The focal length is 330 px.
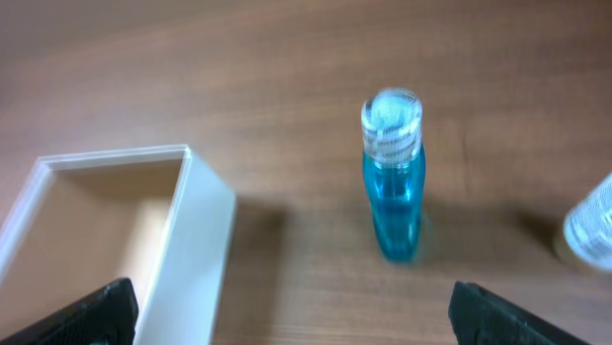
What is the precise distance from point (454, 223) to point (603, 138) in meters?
0.161

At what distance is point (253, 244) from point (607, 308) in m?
0.299

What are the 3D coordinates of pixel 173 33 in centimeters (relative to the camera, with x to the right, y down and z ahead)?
(-23.7, -24.8, 58.2)

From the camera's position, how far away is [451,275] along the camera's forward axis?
28.4 centimetres

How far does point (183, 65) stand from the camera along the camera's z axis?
53.0 centimetres

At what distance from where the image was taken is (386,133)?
16.6 cm

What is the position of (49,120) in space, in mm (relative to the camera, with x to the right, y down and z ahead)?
(-443, -89, 555)

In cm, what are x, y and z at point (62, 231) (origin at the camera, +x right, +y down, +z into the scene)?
(-26.8, 6.4, 35.3)

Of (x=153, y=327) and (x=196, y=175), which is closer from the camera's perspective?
(x=153, y=327)

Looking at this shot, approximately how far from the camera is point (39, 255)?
32.9cm

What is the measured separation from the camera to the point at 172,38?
1.891 ft

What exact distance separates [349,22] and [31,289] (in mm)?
500

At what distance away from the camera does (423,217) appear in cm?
31.5

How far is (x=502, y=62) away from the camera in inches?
14.86

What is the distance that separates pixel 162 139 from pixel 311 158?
0.737 ft

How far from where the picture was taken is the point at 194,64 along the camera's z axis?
52.4cm

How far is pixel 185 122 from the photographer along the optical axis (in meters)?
0.463

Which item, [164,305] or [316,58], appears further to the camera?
[316,58]

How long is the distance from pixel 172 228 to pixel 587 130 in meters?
0.390

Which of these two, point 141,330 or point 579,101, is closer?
point 141,330

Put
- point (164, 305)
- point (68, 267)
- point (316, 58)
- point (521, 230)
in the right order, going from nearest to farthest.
point (164, 305) → point (521, 230) → point (68, 267) → point (316, 58)

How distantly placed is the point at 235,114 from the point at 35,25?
67.4 cm

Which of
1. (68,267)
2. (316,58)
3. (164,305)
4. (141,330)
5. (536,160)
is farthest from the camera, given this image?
(316,58)
